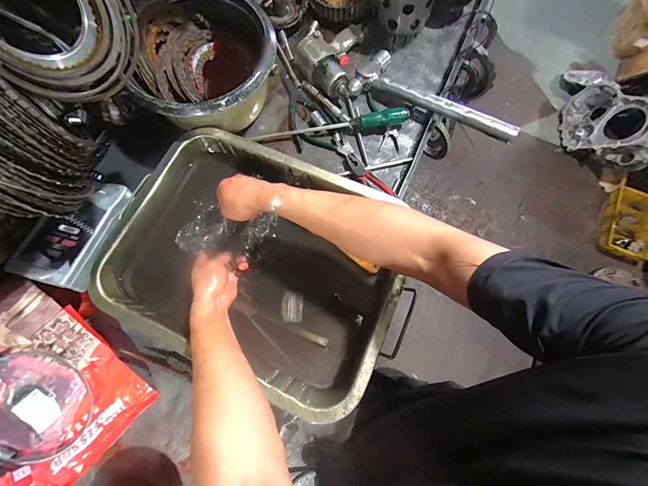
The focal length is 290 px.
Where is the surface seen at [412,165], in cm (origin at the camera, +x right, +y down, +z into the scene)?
(19.2, -16.9, 62.6)

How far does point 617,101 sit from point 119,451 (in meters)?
2.239

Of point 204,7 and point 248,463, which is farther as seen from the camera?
point 204,7

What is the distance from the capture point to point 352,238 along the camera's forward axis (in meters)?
0.393

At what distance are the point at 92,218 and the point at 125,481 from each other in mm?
485

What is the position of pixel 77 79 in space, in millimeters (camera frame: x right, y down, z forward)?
(-312, -206, 364)

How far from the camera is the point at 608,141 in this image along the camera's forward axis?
4.590 feet

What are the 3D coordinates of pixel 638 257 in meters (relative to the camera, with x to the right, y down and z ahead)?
(1.519, 0.072, 1.389)

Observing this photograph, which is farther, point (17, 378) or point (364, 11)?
point (364, 11)

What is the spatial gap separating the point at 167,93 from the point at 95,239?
313mm

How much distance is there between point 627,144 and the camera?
1340 mm

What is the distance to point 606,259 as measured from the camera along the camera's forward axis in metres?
1.510

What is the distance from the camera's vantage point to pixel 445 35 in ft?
2.477

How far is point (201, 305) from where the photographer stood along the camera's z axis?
43.5cm

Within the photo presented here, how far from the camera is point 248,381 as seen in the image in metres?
0.366

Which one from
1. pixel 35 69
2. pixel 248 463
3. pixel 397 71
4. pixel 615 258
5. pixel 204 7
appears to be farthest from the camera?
pixel 615 258

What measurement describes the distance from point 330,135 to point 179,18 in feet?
1.321

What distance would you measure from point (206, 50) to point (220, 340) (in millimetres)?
591

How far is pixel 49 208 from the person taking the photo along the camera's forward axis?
1.264 ft

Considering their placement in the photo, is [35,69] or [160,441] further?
[160,441]

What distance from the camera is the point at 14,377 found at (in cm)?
52.6

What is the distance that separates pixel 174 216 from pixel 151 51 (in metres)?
0.326

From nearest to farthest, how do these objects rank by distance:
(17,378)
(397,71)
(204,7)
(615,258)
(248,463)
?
(248,463)
(17,378)
(204,7)
(397,71)
(615,258)
